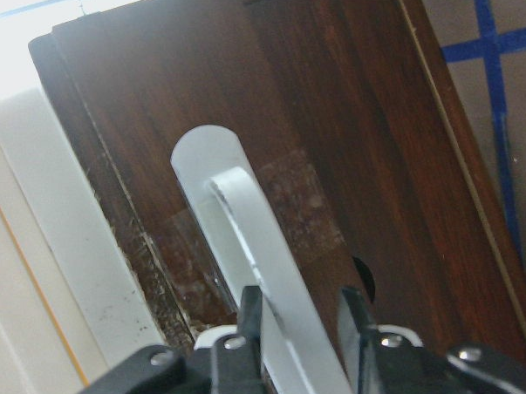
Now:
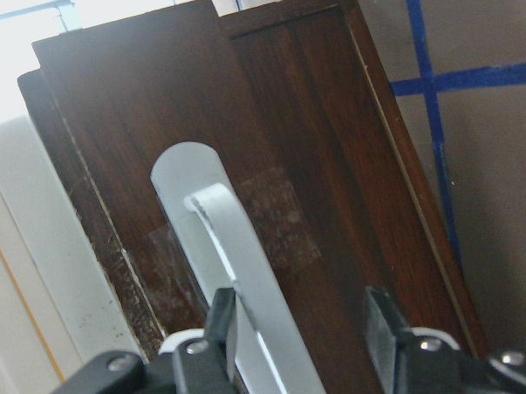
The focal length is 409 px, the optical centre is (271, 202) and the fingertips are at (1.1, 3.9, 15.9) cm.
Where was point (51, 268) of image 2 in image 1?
[69, 255]
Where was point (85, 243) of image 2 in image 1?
[104, 227]
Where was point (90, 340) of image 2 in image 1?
[111, 334]
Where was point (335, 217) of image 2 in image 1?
[379, 199]
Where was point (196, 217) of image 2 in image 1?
[216, 201]
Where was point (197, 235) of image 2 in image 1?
[217, 220]
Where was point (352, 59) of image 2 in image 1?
[399, 22]
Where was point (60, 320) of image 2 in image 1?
[79, 313]
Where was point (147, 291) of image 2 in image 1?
[171, 279]
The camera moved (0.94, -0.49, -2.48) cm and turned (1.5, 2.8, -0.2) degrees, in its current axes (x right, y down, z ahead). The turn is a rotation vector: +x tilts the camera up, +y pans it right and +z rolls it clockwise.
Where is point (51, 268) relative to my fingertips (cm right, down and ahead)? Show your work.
Match in image 1: (69, 255)
Lens distortion: small
With the camera's turn undone = (69, 255) rotated by (-1.5, -2.8, 0.2) degrees = (42, 267)
Parallax in x = 42 - 51 = -9 px, too small to triangulate
Depth by eye ≈ 20.9 cm
Right of the camera = (x - centre x) · depth / focal length = (51 - 271) · 20.9 / 409 = -11.2 cm
Down from the camera = (y - centre y) · depth / focal length = (268 - 202) · 20.9 / 409 = 3.4 cm
From the fingertips = (right, down, depth) - fingertips = (-11.2, 3.4, 20.9) - (1.1, 3.9, 15.9) = (-12.3, -0.5, 5.0) cm
Would closing now pinch that exact spot? no
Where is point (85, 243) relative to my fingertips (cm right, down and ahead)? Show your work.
Match in image 1: (104, 227)
Lens distortion: small
With the camera's turn undone = (104, 227) rotated by (-1.5, -2.8, 0.2) degrees = (80, 238)
Parallax in x = 80 - 85 = -5 px, too small to triangulate
Depth by eye ≈ 21.3 cm
Right of the camera = (x - centre x) · depth / focal length = (85 - 271) · 21.3 / 409 = -9.7 cm
Down from the camera = (y - centre y) · depth / focal length = (243 - 202) · 21.3 / 409 = 2.1 cm
From the fingertips = (right, down, depth) - fingertips = (-9.7, 2.1, 21.3) - (1.1, 3.9, 15.9) = (-10.8, -1.8, 5.4) cm
Would closing now pinch that exact spot? no
